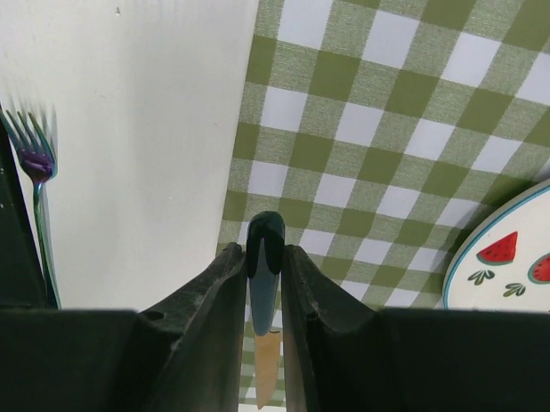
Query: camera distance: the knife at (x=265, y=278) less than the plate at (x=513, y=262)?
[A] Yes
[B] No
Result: A
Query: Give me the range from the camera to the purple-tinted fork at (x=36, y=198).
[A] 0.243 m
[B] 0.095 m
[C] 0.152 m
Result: A
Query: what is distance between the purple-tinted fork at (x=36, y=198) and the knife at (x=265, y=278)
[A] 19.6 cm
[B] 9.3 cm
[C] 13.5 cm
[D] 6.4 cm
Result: A
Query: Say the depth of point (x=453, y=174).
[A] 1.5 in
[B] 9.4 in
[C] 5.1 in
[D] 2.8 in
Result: B
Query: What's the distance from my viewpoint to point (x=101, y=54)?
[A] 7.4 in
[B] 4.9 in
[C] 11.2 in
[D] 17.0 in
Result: A
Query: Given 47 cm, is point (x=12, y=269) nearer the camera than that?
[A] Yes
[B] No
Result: A
